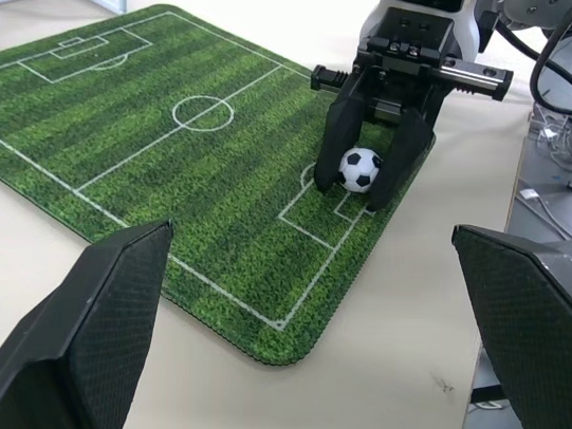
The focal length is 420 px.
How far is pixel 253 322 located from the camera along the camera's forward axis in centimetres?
15.1

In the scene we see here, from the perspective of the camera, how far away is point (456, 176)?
23.9 cm

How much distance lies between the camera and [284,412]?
0.132 m

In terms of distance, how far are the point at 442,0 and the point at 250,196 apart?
0.463 feet

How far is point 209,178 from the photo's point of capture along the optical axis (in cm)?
20.4

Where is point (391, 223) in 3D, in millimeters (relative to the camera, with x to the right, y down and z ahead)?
(51, 4, 203)

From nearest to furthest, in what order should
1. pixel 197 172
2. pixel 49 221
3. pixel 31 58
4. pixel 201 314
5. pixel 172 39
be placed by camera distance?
pixel 201 314 → pixel 49 221 → pixel 197 172 → pixel 31 58 → pixel 172 39

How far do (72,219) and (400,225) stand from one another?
0.148 metres

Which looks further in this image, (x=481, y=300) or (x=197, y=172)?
(x=197, y=172)

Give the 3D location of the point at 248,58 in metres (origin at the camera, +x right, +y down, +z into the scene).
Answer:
(-0.027, -0.114, 0.303)

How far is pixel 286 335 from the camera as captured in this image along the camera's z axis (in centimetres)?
15.0

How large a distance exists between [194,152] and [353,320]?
117 millimetres

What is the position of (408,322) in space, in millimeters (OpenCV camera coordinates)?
(48, 42, 163)

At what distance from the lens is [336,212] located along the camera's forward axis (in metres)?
0.200

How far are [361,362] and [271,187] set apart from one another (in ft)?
0.310

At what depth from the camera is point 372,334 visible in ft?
0.514

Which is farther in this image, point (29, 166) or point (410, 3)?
point (410, 3)

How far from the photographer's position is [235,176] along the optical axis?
0.681 feet

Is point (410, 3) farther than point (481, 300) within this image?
Yes

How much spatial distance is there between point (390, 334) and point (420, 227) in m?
0.065

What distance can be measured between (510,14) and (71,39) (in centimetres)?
29.6

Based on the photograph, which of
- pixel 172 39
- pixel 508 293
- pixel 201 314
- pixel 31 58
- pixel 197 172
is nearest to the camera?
pixel 508 293

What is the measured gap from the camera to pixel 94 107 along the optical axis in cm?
23.0
